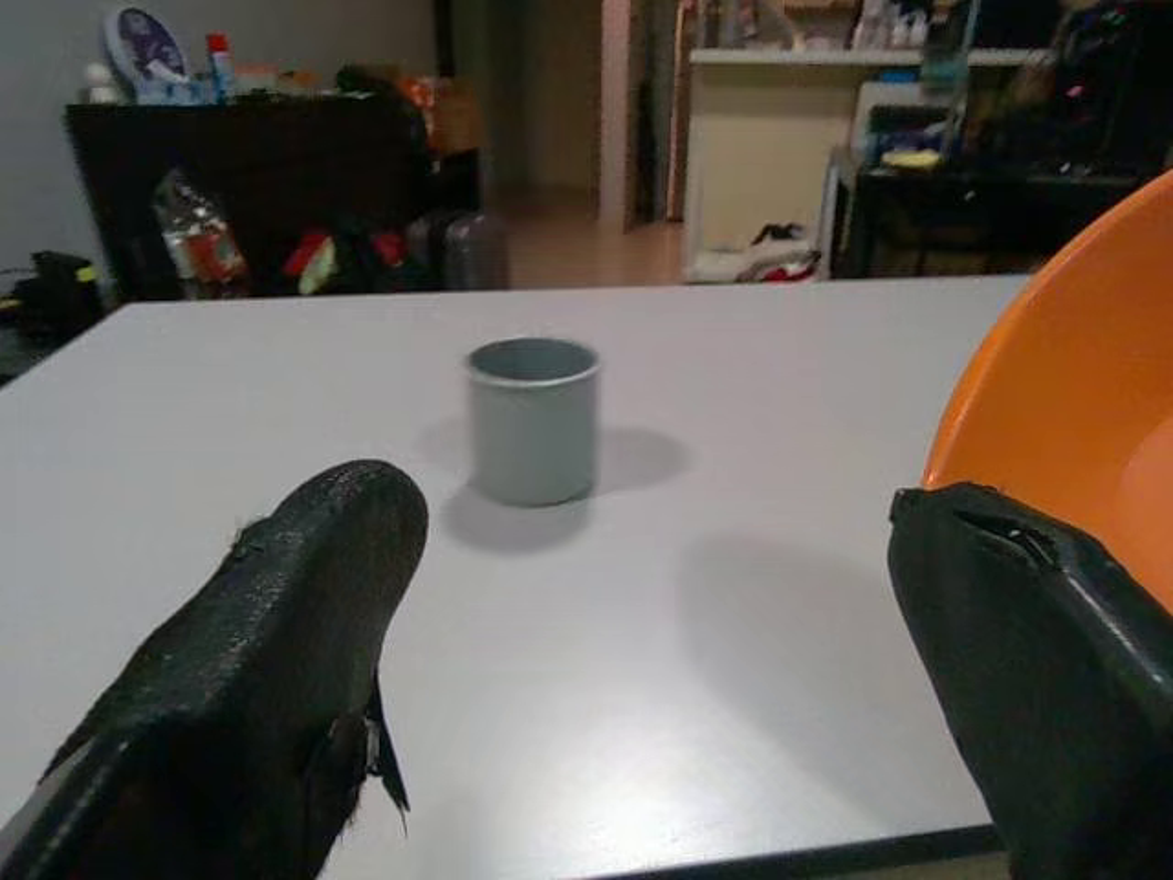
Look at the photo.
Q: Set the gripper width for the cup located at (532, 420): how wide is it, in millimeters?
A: Roughly 66 mm
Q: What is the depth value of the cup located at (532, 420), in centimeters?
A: Roughly 37.9 cm
